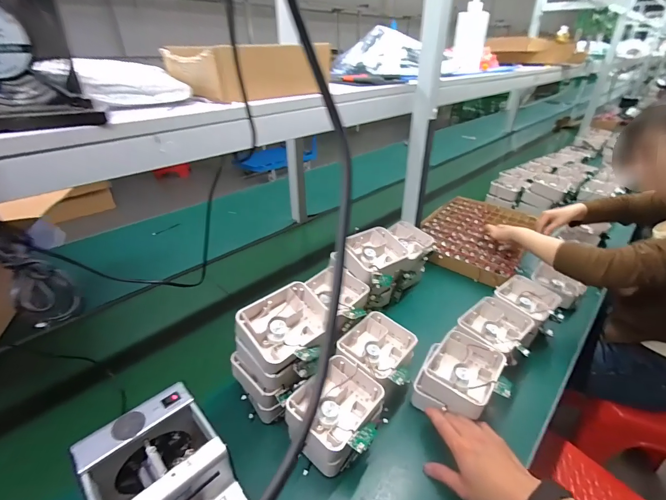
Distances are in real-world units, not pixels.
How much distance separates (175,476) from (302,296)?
11.47 inches

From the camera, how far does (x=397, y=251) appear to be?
71.5 centimetres

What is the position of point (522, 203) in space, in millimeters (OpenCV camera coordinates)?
(673, -166, 1181)

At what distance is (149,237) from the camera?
1104 millimetres

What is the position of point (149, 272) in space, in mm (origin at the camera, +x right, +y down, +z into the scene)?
(-624, 75, 1132)

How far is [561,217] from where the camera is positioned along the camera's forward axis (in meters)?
0.89

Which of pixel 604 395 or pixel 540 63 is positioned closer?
pixel 604 395

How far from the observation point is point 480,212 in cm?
109.5

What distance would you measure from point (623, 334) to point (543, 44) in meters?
1.06

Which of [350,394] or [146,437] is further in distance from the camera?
[350,394]

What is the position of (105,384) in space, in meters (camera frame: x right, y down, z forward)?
(-0.403, 0.239, 0.592)

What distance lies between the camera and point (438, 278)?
2.821 ft

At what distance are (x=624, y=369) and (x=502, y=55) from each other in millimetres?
1155

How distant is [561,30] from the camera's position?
6.589ft

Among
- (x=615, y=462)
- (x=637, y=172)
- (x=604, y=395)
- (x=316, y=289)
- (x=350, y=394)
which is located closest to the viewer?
(x=350, y=394)

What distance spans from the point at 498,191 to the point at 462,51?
0.49 metres

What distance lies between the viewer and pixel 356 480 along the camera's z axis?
19.05 inches

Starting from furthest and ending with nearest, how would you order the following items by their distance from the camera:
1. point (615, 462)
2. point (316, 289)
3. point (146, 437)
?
point (615, 462)
point (316, 289)
point (146, 437)

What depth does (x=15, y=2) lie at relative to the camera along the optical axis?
0.941 ft

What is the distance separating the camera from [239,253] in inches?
41.46

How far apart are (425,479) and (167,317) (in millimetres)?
667

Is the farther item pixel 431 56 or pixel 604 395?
pixel 604 395

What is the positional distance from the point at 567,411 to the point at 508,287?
47.6 cm
